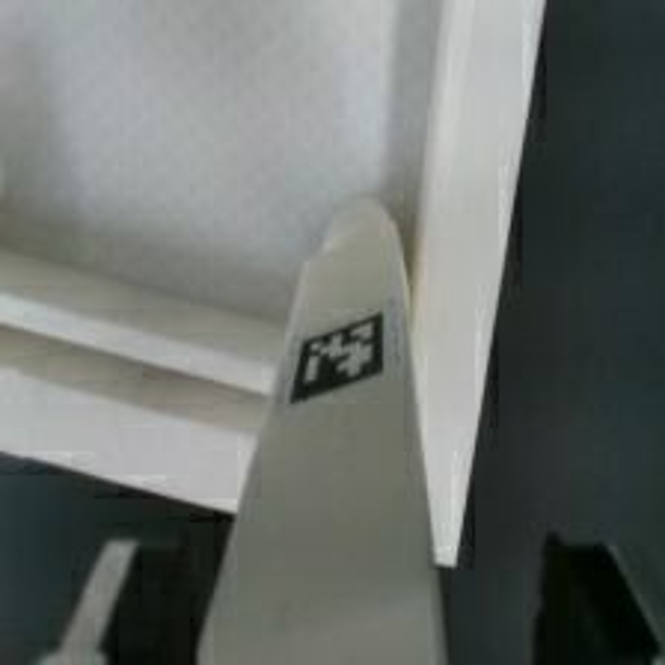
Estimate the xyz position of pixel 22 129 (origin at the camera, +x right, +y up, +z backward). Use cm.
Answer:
(-12.6, 4.4, -18.7)

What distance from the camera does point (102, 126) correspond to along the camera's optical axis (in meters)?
0.185

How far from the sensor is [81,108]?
184mm

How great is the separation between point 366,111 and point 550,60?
0.068 metres

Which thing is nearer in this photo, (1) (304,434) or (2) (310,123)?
(1) (304,434)

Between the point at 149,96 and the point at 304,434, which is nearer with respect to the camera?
the point at 304,434

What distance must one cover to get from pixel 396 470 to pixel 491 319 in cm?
9.7

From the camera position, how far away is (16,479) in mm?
226

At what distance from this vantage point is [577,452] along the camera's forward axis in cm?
20.3

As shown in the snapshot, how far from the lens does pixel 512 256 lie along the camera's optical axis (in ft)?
0.614

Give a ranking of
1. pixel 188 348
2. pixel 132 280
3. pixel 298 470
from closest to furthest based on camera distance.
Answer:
pixel 298 470 < pixel 188 348 < pixel 132 280

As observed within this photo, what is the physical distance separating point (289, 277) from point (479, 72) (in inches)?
3.34

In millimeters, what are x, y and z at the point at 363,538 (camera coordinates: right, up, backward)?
(4, -18, -70)

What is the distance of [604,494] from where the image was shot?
0.675ft

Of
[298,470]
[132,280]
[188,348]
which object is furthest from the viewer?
[132,280]

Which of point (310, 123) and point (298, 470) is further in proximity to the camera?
point (310, 123)

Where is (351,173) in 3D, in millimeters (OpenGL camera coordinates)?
(6, 34, -182)

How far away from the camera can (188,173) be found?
18.6cm

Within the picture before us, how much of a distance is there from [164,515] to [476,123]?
0.169 metres

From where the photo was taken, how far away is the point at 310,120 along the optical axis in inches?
7.05

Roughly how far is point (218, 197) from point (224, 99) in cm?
2.2

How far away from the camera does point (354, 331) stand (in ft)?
0.369

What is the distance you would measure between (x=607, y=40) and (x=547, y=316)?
0.200ft
